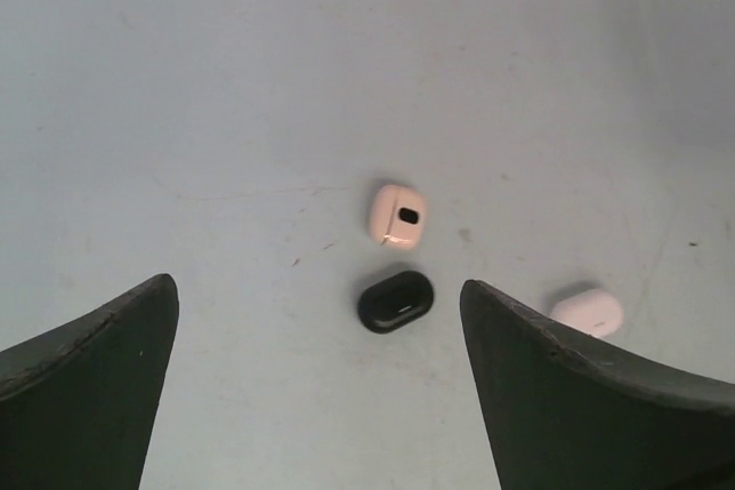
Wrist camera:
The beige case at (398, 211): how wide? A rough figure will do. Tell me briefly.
Close to 45 mm.
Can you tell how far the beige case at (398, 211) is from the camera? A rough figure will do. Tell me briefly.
That's 406 mm.
